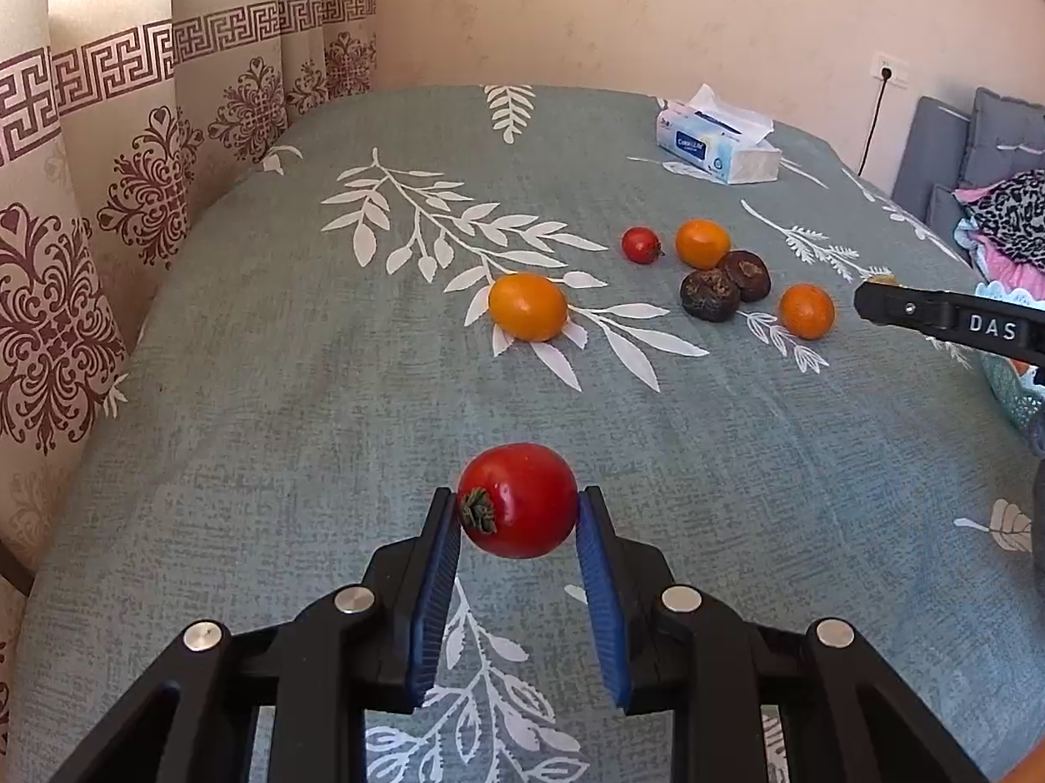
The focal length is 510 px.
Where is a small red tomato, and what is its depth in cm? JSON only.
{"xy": [515, 492], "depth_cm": 11.2}
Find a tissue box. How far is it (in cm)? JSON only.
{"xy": [700, 139], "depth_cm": 49.7}
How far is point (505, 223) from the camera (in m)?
0.389
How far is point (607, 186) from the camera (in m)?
0.451
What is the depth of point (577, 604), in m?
0.179
